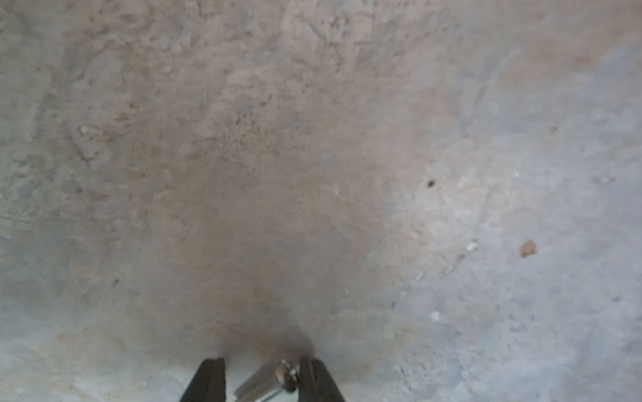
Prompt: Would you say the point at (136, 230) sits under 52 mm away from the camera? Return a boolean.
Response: false

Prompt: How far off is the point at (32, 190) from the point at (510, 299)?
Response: 116 mm

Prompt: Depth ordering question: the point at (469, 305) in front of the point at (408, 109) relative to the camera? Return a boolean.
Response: false

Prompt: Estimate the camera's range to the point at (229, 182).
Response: 76 mm

